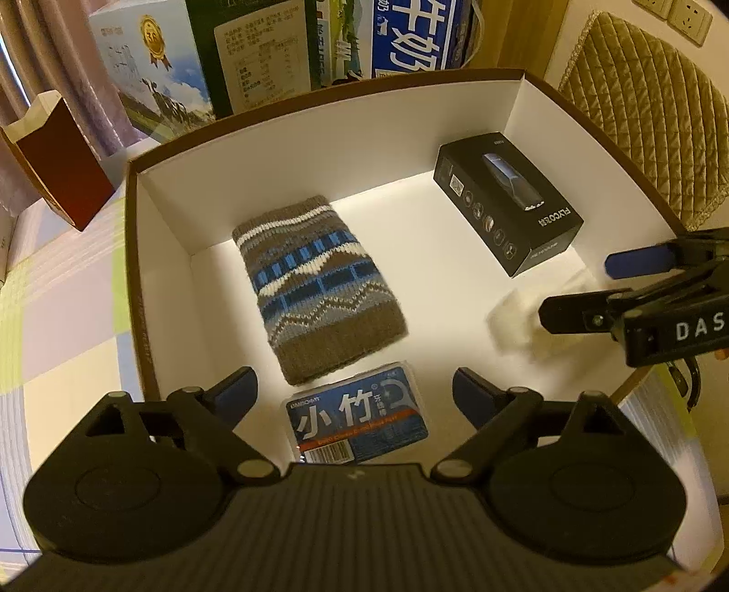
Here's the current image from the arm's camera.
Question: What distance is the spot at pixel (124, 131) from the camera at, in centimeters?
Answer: 96.1 cm.

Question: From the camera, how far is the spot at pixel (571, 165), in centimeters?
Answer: 24.8 cm.

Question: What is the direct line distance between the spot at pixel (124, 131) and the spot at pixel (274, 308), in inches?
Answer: 49.3 in.

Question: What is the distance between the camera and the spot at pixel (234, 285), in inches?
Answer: 10.3 in.

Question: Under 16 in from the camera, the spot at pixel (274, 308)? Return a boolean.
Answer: True

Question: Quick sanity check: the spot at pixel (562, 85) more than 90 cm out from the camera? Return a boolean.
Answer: False

